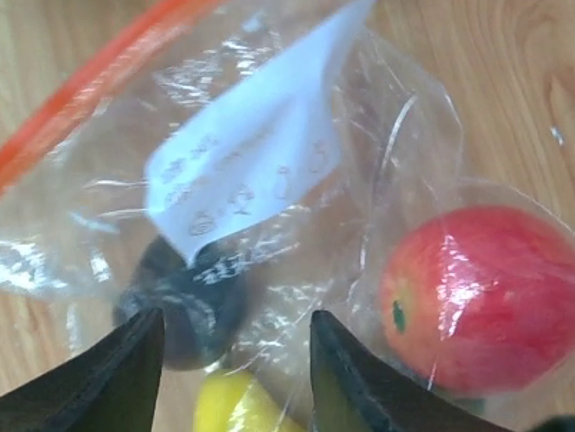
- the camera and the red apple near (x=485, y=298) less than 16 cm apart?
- no
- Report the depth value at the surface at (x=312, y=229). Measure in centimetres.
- 29.0 cm
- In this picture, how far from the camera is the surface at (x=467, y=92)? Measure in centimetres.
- 28.0 cm
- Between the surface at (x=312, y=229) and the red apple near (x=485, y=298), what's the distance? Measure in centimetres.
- 10.5 cm
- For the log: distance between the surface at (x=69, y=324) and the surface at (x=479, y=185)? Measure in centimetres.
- 23.3 cm
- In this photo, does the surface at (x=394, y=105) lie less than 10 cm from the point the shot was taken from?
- no
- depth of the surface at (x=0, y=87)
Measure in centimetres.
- 31.0 cm
